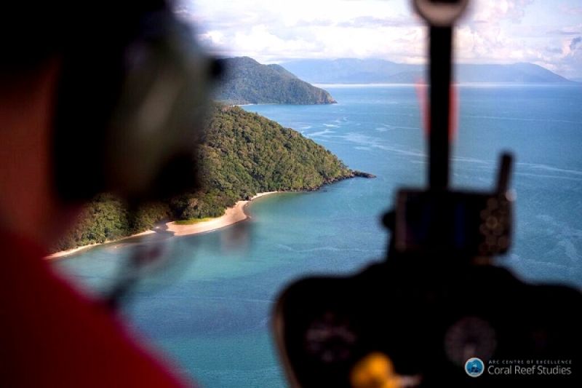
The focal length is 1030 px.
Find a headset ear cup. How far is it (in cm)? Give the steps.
Pixel: (82, 124)
Endpoints: (73, 200), (91, 56)
Size in pixels = sqrt((91 - 73)^2 + (200 - 56)^2) = 145 px
Real size ≈ 9.5 cm
Distance from the camera = focal length * real size / size in pixels = 1030 * 9.5 / 145 = 67.5 cm
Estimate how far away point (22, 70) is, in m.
0.663
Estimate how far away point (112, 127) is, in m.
0.682
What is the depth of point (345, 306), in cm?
67.7
